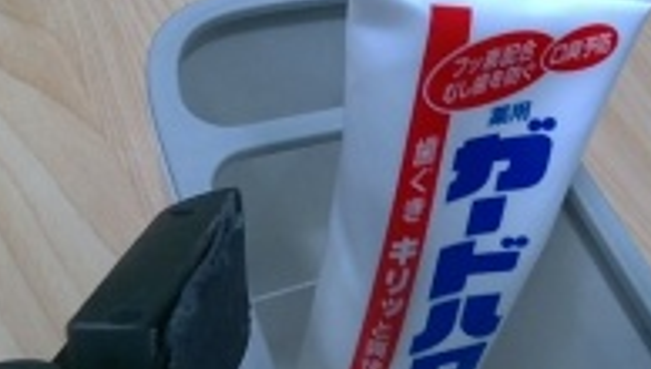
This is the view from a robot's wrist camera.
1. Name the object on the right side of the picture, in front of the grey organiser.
a toothpaste tube
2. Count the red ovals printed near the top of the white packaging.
two
3. Straight-line distance, the spot at (58, 280) to the toothpaste tube near (474, 236) in inches?
6
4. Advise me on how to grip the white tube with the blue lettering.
Grip it gently around the body so that you don't squeeze out what's inside.
5. Need the farther of the grey organiser near (189, 48) and the spot at (58, 280) from the camera.
spot at (58, 280)
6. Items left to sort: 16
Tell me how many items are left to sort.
There are 16 items left to sort.
